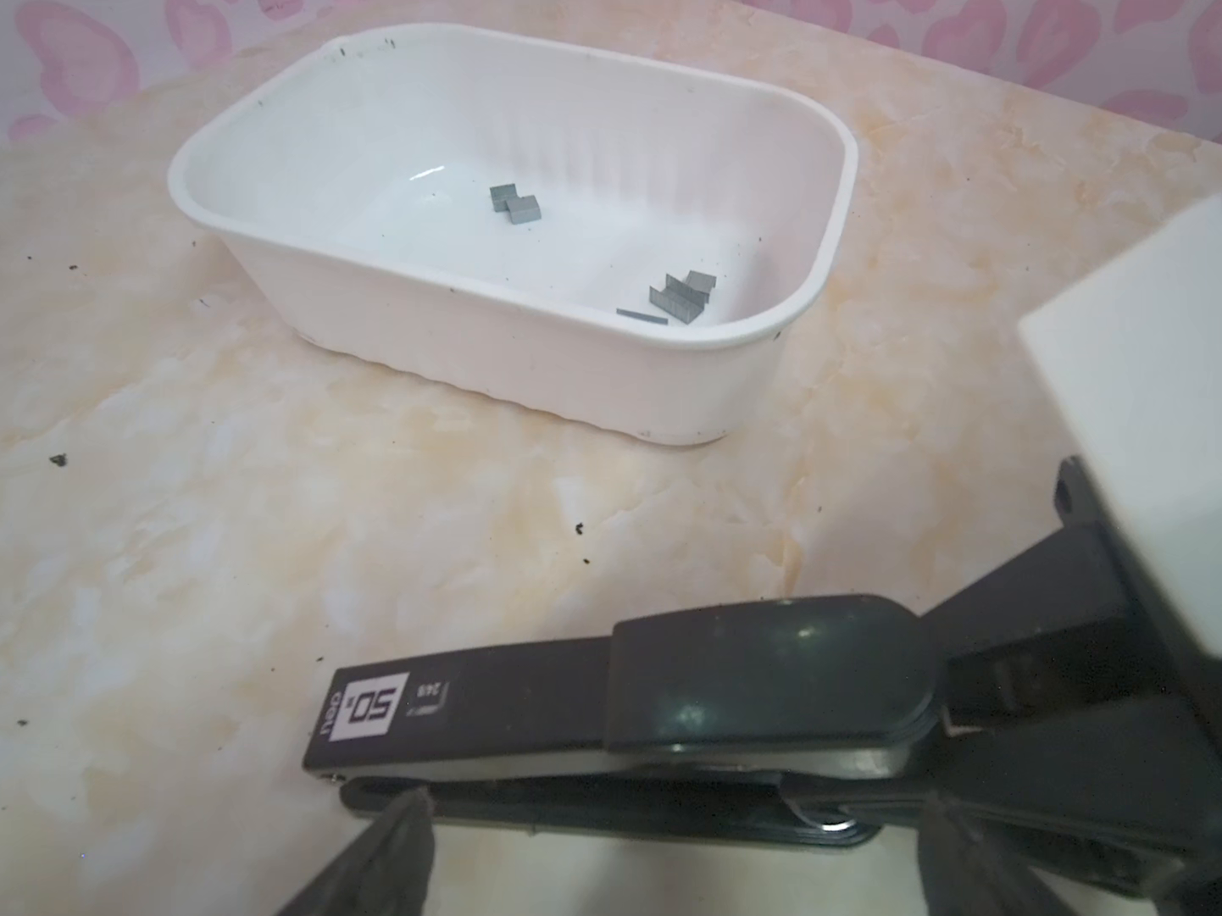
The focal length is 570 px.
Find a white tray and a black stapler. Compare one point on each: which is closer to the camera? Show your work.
White tray: pixel (495, 361), depth ≈ 20.7 cm
Black stapler: pixel (671, 704), depth ≈ 10.6 cm
Comparison: 10.6 < 20.7
Answer: black stapler
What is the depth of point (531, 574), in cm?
19.8
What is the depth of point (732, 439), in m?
0.23
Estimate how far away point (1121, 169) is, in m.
0.35
